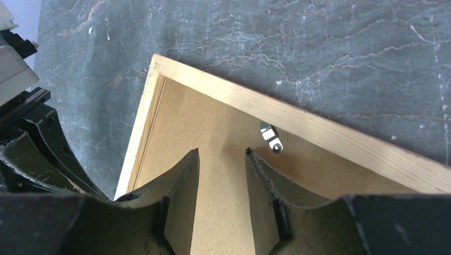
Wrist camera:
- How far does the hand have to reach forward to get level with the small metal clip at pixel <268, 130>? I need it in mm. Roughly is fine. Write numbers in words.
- twelve millimetres
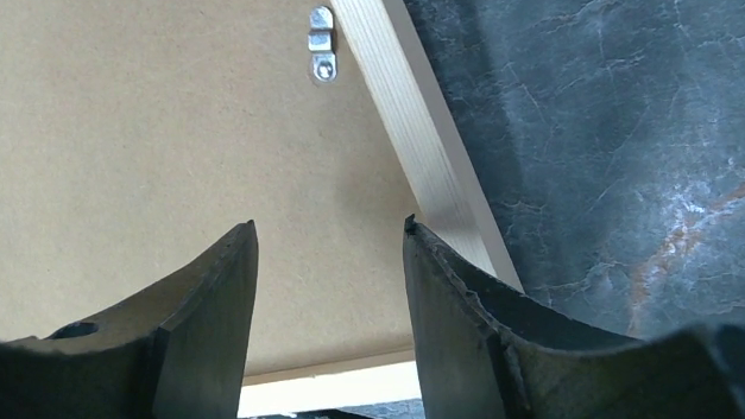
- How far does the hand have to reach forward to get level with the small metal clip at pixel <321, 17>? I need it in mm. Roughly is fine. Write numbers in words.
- seventy-four millimetres
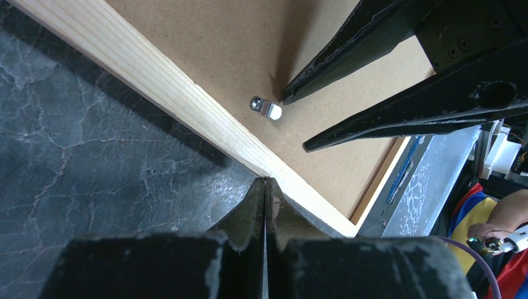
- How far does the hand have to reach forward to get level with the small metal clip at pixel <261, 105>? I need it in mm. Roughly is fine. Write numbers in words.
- twenty-five millimetres
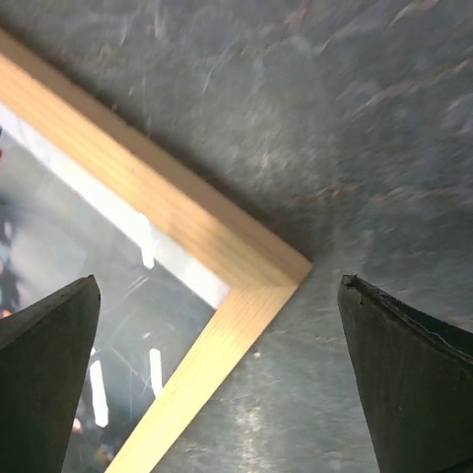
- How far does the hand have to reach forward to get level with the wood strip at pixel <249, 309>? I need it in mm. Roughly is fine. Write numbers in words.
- eight millimetres
